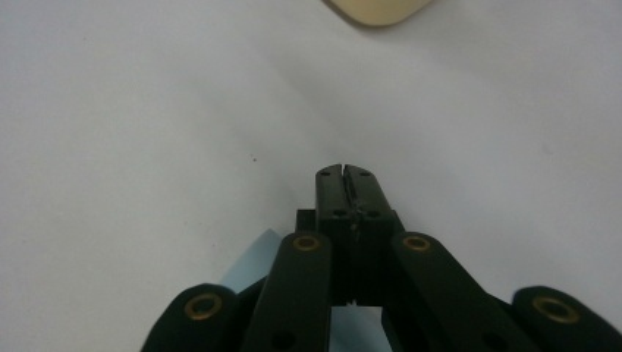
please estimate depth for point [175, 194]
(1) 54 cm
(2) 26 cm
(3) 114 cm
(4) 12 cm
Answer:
(4)
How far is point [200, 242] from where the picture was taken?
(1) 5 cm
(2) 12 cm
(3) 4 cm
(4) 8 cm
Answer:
(2)
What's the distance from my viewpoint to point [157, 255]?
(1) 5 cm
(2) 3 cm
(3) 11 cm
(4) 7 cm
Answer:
(3)
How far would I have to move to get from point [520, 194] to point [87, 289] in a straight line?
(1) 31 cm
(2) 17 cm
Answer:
(2)
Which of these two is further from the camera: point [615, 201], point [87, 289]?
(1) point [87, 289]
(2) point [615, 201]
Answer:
(2)
